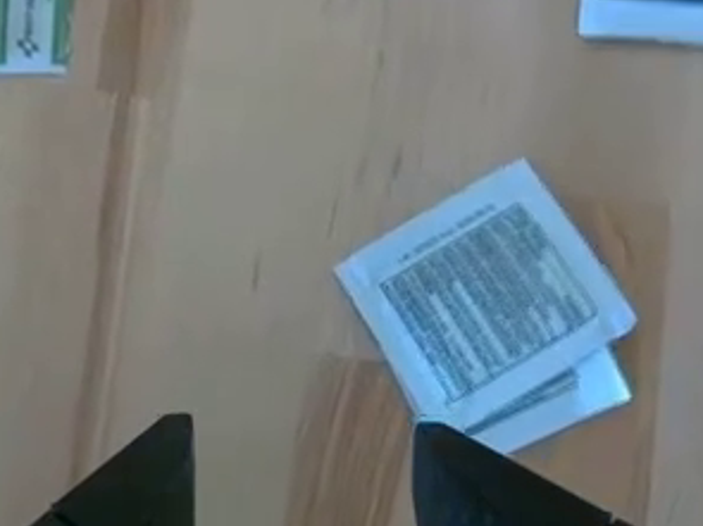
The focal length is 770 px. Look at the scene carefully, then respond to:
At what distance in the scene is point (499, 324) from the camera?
0.20 m

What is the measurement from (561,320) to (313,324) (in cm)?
6.1

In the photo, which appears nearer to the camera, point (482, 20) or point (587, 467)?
point (587, 467)

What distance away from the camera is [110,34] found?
8.26 inches

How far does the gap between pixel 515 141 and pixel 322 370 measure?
0.08m

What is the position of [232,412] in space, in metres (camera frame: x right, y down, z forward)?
(-0.031, 0.038, 0.192)

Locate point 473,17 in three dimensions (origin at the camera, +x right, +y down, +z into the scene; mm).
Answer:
(31, -65, 216)

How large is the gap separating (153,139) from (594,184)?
0.378 ft

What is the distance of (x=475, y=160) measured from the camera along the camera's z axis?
0.21 metres

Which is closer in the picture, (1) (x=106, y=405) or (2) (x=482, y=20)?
(1) (x=106, y=405)

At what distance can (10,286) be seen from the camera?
0.640 ft

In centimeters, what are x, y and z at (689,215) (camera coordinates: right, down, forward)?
(8.4, -1.1, 20.9)

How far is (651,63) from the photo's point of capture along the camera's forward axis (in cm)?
21.6

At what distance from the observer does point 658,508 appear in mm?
194

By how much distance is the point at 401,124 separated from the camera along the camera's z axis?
0.686ft

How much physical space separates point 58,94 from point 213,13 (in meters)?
0.05

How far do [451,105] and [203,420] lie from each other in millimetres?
104

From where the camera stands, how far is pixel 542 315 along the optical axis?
0.20 m

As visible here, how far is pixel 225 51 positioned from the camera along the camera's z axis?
211 mm

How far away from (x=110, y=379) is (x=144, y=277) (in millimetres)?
28

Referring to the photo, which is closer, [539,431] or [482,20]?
[539,431]
